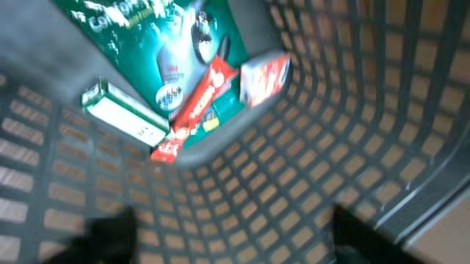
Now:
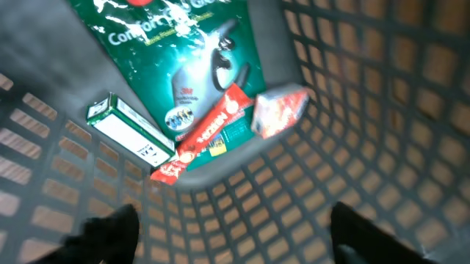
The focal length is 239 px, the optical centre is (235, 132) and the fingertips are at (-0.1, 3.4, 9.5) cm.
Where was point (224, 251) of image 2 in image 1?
[229, 216]
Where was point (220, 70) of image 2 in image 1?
[202, 44]
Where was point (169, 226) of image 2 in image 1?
[174, 199]
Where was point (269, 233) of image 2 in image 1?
[269, 194]
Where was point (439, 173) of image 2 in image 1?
[416, 113]
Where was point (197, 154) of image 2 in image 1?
[192, 130]
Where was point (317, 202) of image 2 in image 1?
[310, 160]
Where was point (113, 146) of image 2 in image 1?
[110, 130]
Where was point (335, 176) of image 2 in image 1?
[323, 133]
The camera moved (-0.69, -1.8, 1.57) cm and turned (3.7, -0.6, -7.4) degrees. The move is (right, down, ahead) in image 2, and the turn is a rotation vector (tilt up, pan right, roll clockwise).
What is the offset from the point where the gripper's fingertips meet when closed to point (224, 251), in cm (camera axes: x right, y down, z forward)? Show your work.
Match in image 1: (229, 216)
Lens distortion: small
Without the rotation = (229, 216) rotated by (-3.7, 0.6, 7.4) degrees = (219, 232)
Parallax in y = 232 - 251 = -19 px
Pixels from centre = 232 - 132 = 100 px
Depth = (focal length * move down - pixels from centre * move ahead) / parallax = (239 * (-1.8) - 100 * 1.57) / (-19) = (-430.2 - 157) / (-19) = -587.2 / (-19) = 30.9 cm
Right of the camera = (x - centre x) * depth / focal length = (224 - 235) * 30.9 / 239 = -1.4 cm
Down from the camera = (y - centre y) * depth / focal length = (251 - 132) * 30.9 / 239 = 15.4 cm
Offset = (right, down, depth) - fingertips = (-1.4, 15.4, 30.9) - (-0.1, 3.4, 9.5) = (-1.3, 12.0, 21.4) cm
Between the fingers? no
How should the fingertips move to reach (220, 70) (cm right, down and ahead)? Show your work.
Match in image 1: (202, 44)
Lens distortion: small
Without the rotation = (202, 44) rotated by (-3.7, 0.6, 7.4) degrees = (216, 58)
Parallax in y = 58 - 70 = -12 px
Pixels from centre = 58 - 132 = -74 px
Depth = (focal length * move down - pixels from centre * move ahead) / parallax = (239 * (-1.8) - (-74) * 1.57) / (-12) = (-430.2 - (-116.18)) / (-12) = -314.02 / (-12) = 26.2 cm
Right of the camera = (x - centre x) * depth / focal length = (220 - 235) * 26.2 / 239 = -1.6 cm
Down from the camera = (y - centre y) * depth / focal length = (70 - 132) * 26.2 / 239 = -6.8 cm
Offset = (right, down, depth) - fingertips = (-1.6, -6.8, 26.2) - (-0.1, 3.4, 9.5) = (-1.5, -10.2, 16.7) cm
Between the fingers? no
